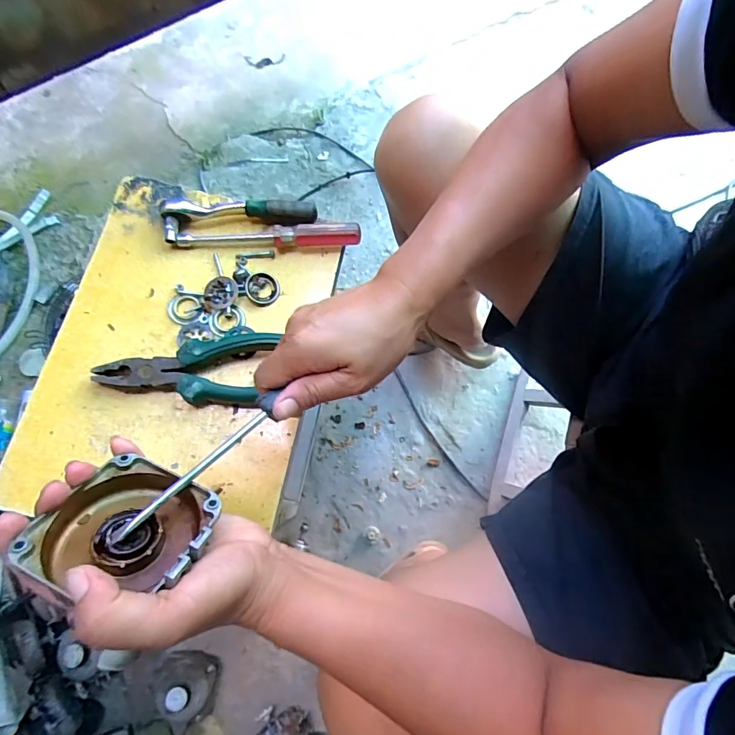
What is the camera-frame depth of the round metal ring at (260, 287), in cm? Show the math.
Edges: (245, 289), (280, 289)
Real size across the view ≈ 3.4 cm
Apparent size = 280 − 245 = 35 px
Focal length ≈ 440 px
Depth = focal length × real size ÷ apparent size = 440 × 3.4 ÷ 35 = 42.7 cm
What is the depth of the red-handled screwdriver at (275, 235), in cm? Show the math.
Edges: (165, 239), (361, 235)
Real size across the view ≈ 19.4 cm
Apparent size = √((361 − 165)² + (239 − 235)²) = 196 px
Depth = focal length × real size ÷ apparent size = 440 × 19.4 ÷ 196 = 43.6 cm
